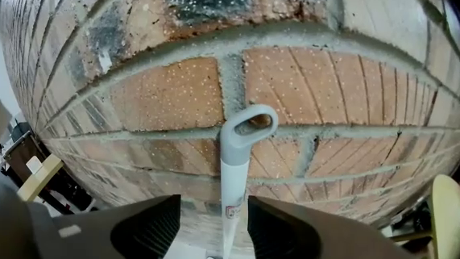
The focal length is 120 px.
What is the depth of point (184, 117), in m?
0.090
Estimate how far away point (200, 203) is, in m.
0.183
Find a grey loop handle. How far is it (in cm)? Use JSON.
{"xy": [235, 146], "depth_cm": 7.0}
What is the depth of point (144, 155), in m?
0.134
